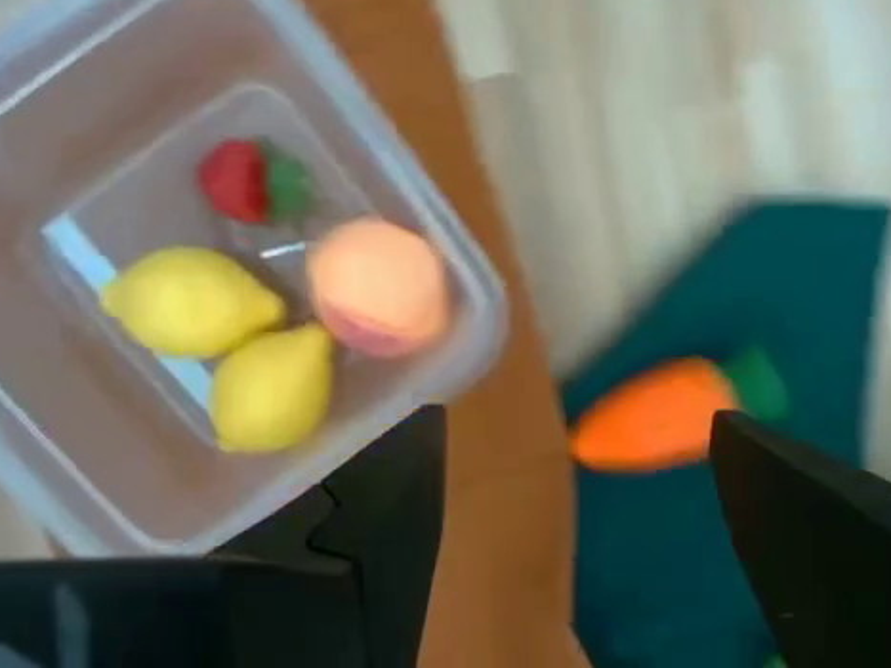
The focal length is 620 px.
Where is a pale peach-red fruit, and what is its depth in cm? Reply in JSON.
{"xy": [380, 287], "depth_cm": 22.6}
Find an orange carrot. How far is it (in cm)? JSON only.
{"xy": [657, 415], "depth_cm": 25.5}
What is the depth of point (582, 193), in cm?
27.7
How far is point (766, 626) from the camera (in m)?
0.299
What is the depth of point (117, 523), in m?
0.210
